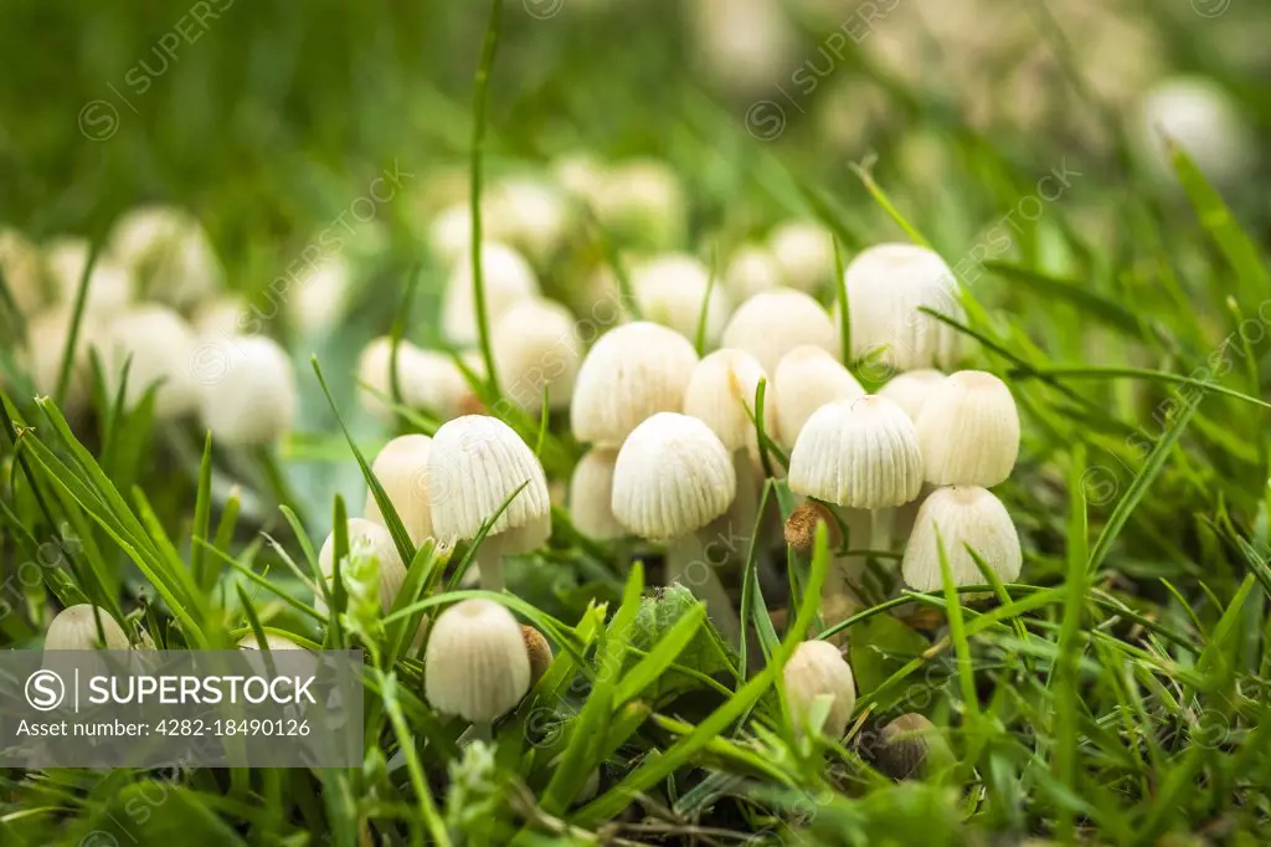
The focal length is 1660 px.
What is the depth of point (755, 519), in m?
0.19
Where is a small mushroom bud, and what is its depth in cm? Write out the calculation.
Location: (476, 662)
Edge pixels: (474, 723), (478, 599)
Span in the image = sqrt((478 - 474)^2 + (723 - 599)^2) = 124 px
Real span: about 1.1 cm
Distance from the camera = focal length * real span / span in the image = 1660 * 1.1 / 124 = 14.7 cm
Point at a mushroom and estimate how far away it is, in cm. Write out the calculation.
Location: (679, 498)
Edge pixels: (655, 415), (730, 636)
Span in the image = sqrt((730 - 655)^2 + (636 - 415)^2) = 233 px
Real span: about 2.4 cm
Distance from the camera = focal length * real span / span in the image = 1660 * 2.4 / 233 = 17.1 cm
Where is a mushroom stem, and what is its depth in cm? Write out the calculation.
Location: (701, 583)
Edge pixels: (673, 539), (739, 637)
Span in the image = sqrt((739 - 673)^2 + (637 - 539)^2) = 118 px
Real span: about 1.3 cm
Distance from the camera = focal length * real span / span in the image = 1660 * 1.3 / 118 = 18.3 cm
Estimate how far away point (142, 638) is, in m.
0.17
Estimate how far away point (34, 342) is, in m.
0.23
